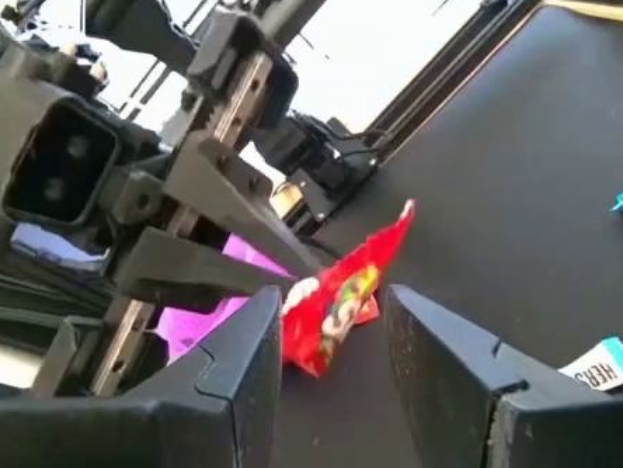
Question: I need to know: is the point at column 55, row 68 nearer the camera than the point at column 98, row 333 is? Reply YES or NO.
Answer: YES

Question: I need to know: is the point at column 257, row 359 nearer the camera than the point at column 56, row 59 is? Reply YES or NO.
Answer: YES

Question: I need to know: is the point at column 423, row 269 nearer the camera than the point at column 220, row 63 is? Reply YES or NO.
Answer: NO

Question: Quick one: depth of the point at column 585, row 152, in mm?
Answer: 441 mm

Question: Work out how far the point at column 55, row 68 is from the point at column 98, row 333. [mm]
Answer: 108 mm

